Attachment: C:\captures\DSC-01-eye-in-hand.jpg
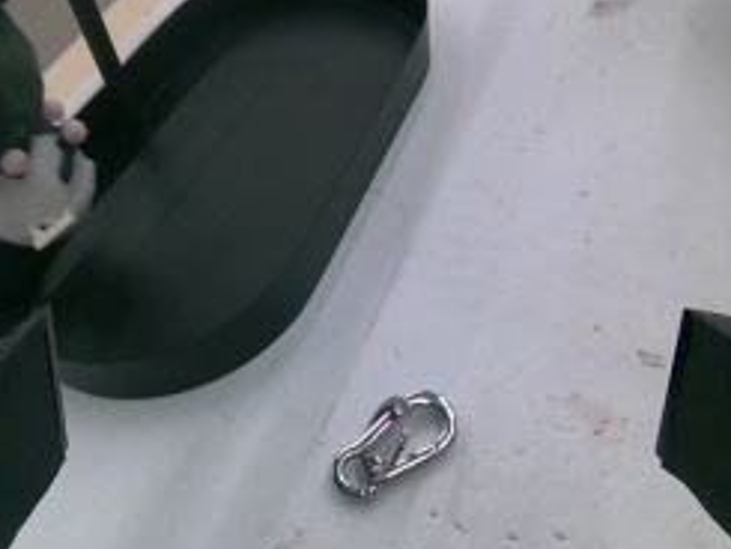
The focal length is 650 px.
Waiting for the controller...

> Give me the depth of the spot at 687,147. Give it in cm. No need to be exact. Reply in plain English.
Approximately 30 centimetres.
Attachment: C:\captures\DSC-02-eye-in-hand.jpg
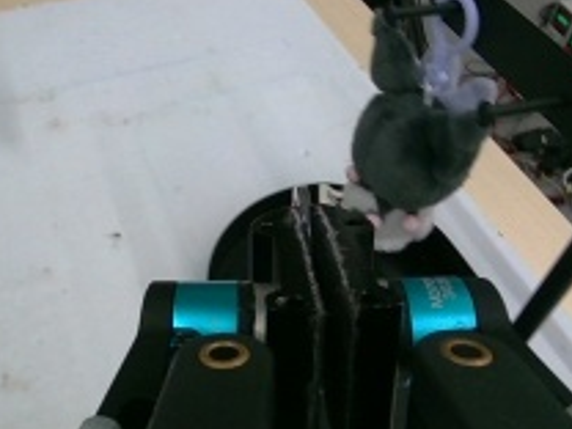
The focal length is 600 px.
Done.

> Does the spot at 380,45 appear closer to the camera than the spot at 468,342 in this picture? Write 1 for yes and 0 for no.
0
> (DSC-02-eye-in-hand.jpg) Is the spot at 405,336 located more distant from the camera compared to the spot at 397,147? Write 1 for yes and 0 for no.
0
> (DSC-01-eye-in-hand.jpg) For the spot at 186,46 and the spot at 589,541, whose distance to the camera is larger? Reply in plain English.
Looks like the spot at 186,46.
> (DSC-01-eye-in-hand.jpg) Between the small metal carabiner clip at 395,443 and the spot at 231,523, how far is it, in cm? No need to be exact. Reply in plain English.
It comes to 6 centimetres.
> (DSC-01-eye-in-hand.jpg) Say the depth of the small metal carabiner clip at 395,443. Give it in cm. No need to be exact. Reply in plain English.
The depth is 23 centimetres.
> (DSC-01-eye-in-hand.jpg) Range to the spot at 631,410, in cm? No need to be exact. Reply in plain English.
The camera is 23 centimetres from the spot at 631,410.
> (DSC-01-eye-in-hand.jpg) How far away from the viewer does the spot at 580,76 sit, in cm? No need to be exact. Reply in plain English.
The camera is 34 centimetres from the spot at 580,76.
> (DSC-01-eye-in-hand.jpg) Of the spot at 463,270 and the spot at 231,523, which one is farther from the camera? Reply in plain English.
The spot at 463,270, by depth.
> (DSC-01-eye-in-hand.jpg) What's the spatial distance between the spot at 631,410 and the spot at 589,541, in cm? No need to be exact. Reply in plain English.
5 centimetres
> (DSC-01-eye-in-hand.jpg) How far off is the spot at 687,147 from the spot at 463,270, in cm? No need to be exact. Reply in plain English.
That's roughly 12 centimetres.
